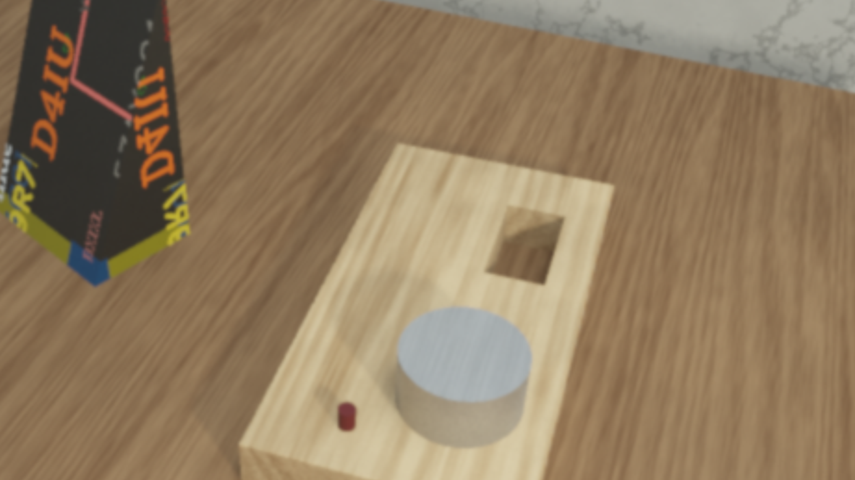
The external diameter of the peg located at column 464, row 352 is 0.040 m.
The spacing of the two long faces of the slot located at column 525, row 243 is 0.022 m.
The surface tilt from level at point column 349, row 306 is 0°.
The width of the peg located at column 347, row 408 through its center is 0.006 m.
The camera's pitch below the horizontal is 39°.
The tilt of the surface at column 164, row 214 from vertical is 0°.
